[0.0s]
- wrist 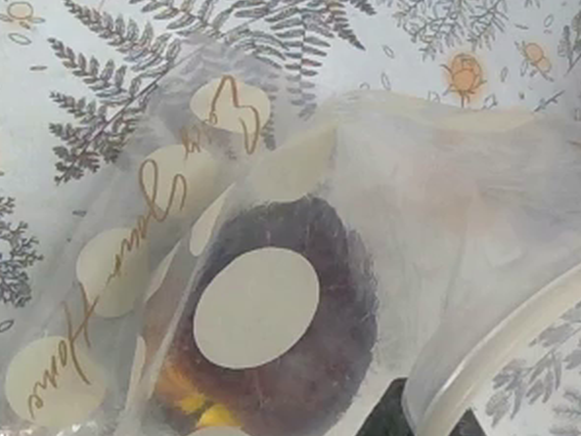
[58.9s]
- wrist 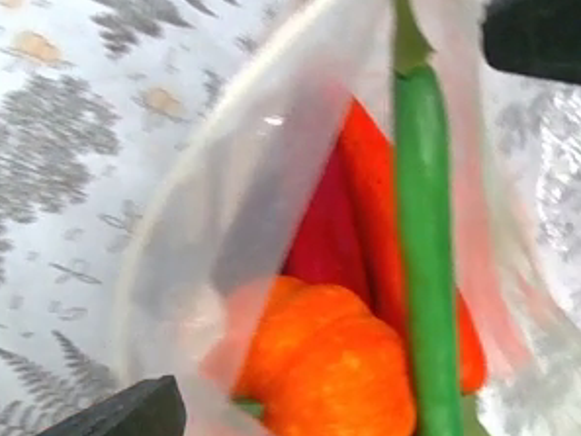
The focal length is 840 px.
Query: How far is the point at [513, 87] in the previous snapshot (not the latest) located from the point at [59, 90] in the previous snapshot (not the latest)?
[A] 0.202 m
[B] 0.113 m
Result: A
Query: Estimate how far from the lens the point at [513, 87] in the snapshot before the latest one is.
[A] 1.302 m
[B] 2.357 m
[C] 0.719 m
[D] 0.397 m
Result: D
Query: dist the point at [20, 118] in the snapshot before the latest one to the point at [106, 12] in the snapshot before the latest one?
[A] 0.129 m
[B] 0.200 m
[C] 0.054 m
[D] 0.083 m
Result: C
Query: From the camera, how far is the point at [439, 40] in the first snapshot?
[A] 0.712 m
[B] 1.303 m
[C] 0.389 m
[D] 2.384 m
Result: C
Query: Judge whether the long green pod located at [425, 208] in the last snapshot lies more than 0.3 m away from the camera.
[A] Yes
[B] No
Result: B
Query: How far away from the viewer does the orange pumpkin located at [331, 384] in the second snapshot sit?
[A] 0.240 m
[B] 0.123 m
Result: A
